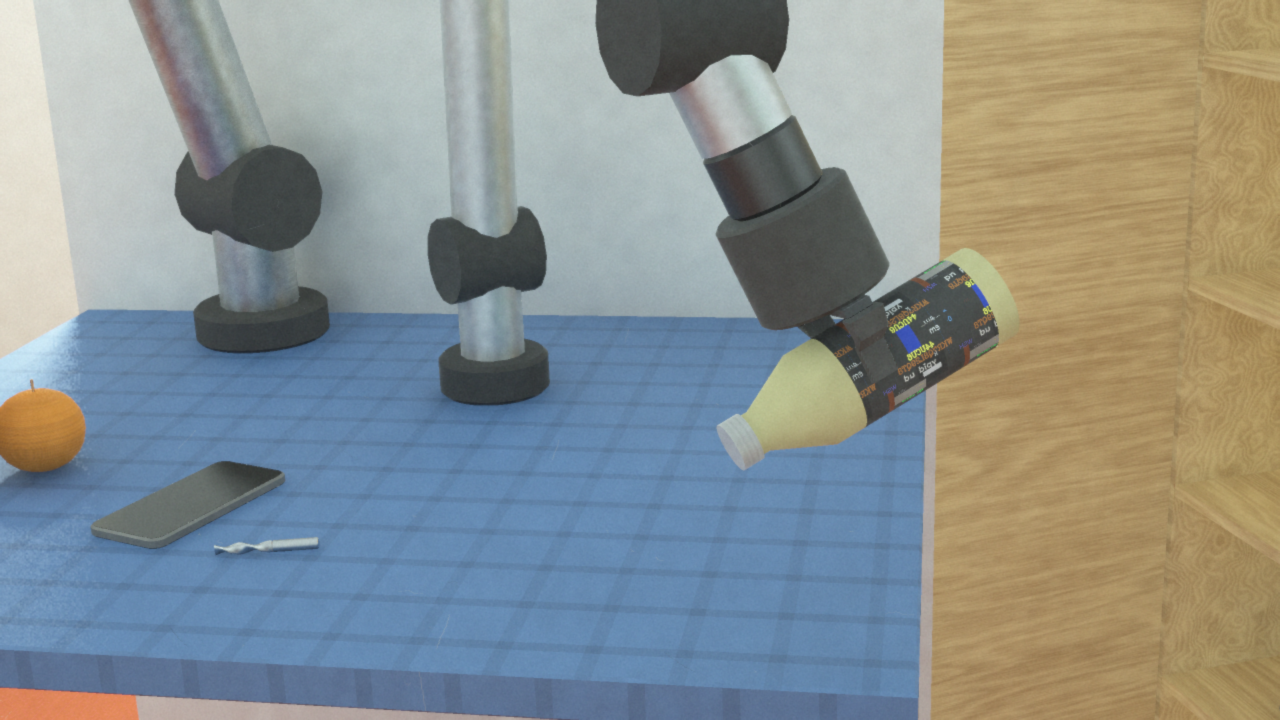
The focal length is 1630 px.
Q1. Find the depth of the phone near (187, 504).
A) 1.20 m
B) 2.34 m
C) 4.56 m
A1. A)

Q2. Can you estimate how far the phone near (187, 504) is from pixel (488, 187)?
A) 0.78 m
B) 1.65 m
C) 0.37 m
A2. C)

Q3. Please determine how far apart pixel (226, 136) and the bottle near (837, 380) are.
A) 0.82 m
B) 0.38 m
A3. A)

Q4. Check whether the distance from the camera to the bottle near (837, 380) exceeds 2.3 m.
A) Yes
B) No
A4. B)

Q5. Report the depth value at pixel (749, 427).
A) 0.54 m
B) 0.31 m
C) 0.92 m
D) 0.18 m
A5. C)

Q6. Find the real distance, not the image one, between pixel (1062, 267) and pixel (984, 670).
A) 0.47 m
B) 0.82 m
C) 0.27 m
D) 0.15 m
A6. A)

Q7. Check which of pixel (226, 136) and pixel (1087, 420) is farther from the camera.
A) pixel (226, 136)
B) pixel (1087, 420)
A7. B)

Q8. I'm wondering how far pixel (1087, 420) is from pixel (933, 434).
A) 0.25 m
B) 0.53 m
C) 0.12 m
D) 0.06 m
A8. A)

